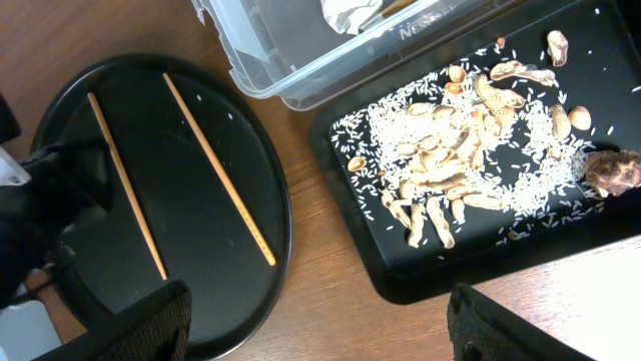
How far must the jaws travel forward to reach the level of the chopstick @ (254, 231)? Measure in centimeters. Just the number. 22.2
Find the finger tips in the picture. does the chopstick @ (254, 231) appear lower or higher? Higher.
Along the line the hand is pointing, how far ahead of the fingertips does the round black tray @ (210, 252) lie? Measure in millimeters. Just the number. 231
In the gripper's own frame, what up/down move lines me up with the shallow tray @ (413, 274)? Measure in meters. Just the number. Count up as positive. -0.142
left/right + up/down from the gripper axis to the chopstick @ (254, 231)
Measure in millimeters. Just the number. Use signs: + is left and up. 69, -123
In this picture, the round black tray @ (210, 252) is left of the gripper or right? left
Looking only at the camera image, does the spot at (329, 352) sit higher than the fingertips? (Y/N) N.
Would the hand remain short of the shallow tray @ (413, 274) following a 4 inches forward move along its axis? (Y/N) Y.
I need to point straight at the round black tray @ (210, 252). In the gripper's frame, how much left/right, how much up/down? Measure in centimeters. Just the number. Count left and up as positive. 12.4, -15.8
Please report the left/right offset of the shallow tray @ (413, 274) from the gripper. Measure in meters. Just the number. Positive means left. -0.091
